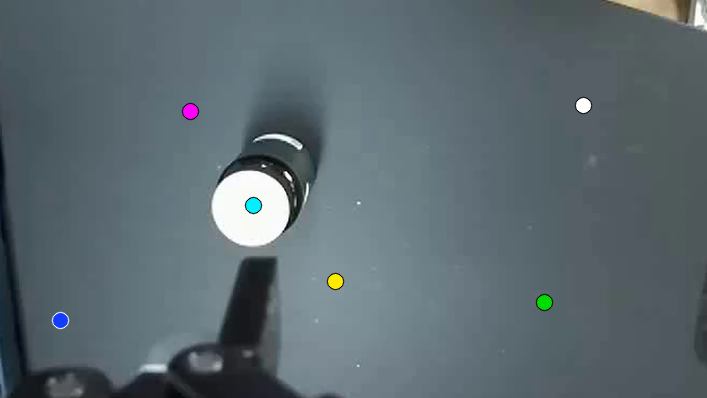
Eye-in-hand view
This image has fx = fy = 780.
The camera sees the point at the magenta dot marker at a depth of 0.644 metres.
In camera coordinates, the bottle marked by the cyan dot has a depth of 0.536 metres.
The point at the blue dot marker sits 0.708 metres from the camera.
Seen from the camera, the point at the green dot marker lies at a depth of 0.671 metres.
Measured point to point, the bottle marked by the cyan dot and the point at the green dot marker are 0.280 metres apart.
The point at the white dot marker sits 0.620 metres from the camera.
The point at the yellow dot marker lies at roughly 0.679 metres from the camera.
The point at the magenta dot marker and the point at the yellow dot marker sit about 0.189 metres from each other.
